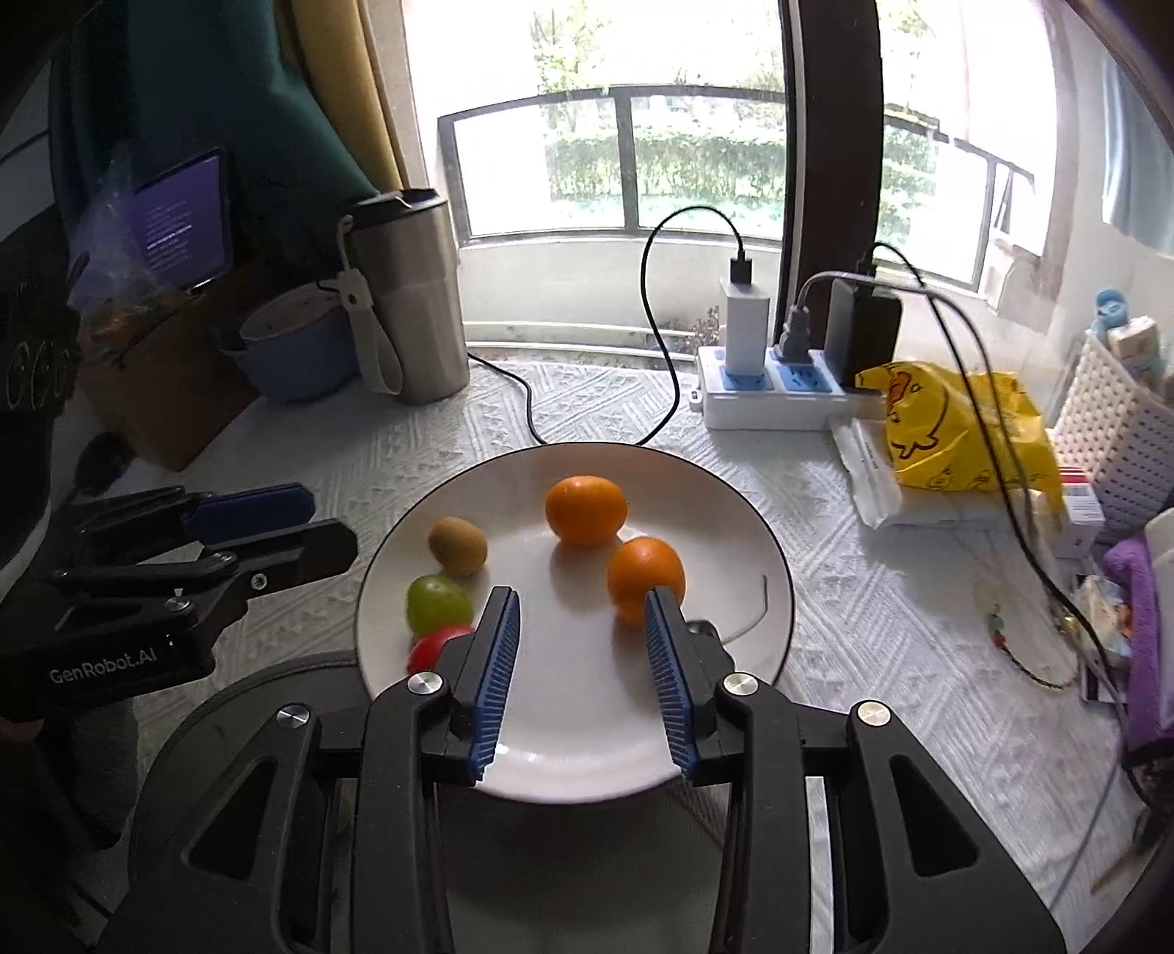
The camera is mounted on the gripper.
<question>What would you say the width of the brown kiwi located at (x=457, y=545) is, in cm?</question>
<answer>Looks like 2.5 cm.</answer>
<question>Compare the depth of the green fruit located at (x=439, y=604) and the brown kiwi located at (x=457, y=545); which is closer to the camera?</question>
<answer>Closer: the green fruit</answer>
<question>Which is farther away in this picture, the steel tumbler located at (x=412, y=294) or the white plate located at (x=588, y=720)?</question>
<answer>The steel tumbler is further away.</answer>
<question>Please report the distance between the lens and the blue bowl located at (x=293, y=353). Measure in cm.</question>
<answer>Depth: 31.2 cm.</answer>
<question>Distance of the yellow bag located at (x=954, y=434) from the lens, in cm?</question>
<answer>17.1 cm.</answer>
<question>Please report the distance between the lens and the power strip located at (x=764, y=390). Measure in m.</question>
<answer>Maybe 0.270 m.</answer>
